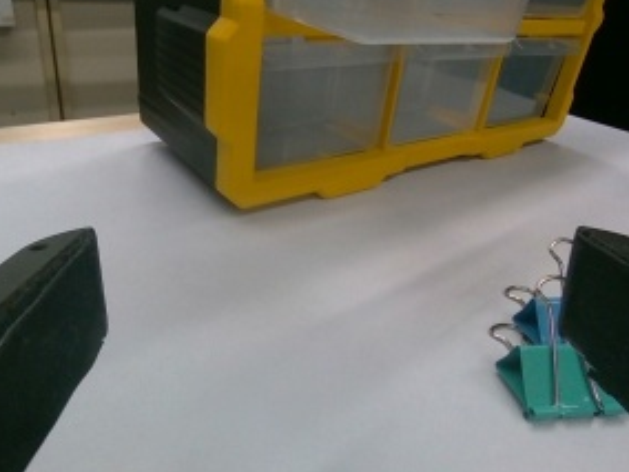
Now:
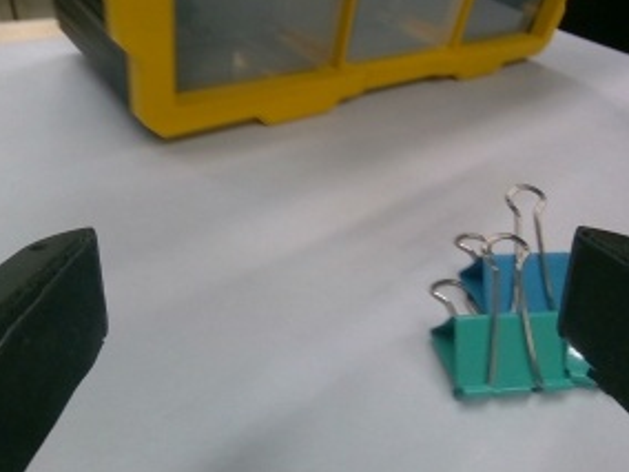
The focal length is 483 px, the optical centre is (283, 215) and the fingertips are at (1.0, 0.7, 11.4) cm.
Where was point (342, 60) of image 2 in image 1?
[385, 143]
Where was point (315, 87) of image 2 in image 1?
[365, 165]
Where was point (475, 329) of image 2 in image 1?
[538, 356]
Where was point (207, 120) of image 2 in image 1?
[276, 194]
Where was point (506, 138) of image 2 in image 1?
[536, 206]
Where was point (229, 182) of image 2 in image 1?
[300, 246]
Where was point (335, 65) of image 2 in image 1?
[380, 147]
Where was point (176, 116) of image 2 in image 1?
[253, 190]
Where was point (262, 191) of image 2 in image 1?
[329, 253]
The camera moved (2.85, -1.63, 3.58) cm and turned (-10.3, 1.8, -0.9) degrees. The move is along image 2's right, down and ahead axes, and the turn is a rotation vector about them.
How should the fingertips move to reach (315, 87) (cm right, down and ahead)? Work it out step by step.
In image 1: (365, 165)
Lens distortion: small
With the camera's turn undone = (365, 165) rotated by (10.3, -1.8, 0.9) degrees = (354, 76)
Disparity in x = 354 - 315 = 39 px
Pixels from centre = 354 - 283 = 71 px
Depth = (focal length * move right - pixels from centre * move ahead) / disparity = (483 * 2.85 - 71 * 3.58) / 39 = (1376.55 - 254.18) / 39 = 1122.37 / 39 = 28.8 cm
Right of the camera = (x - centre x) * depth / focal length = (315 - 283) * 28.8 / 483 = 1.9 cm
Down from the camera = (y - centre y) * depth / focal length = (87 - 215) * 28.8 / 483 = -7.6 cm
From the fingertips = (right, down, depth) - fingertips = (1.9, -7.6, 28.8) - (1.0, 0.7, 11.4) = (0.9, -8.3, 17.4) cm
Would closing now pinch that exact spot? no
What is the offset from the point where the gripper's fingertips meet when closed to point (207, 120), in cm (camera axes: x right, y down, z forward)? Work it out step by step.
In image 1: (276, 194)
Lens distortion: small
With the camera's turn undone = (276, 194) rotated by (10.3, -1.8, 0.9) degrees = (261, 105)
Disparity in x = 261 - 207 = 54 px
Pixels from centre = 261 - 283 = -22 px
Depth = (focal length * move right - pixels from centre * move ahead) / disparity = (483 * 2.85 - (-22) * 3.58) / 54 = (1376.55 - (-78.76)) / 54 = 1455.31 / 54 = 27.0 cm
Right of the camera = (x - centre x) * depth / focal length = (207 - 283) * 27.0 / 483 = -4.2 cm
Down from the camera = (y - centre y) * depth / focal length = (120 - 215) * 27.0 / 483 = -5.3 cm
From the fingertips = (right, down, depth) - fingertips = (-4.2, -5.3, 27.0) - (1.0, 0.7, 11.4) = (-5.2, -6.0, 15.6) cm
Would closing now pinch that exact spot? no
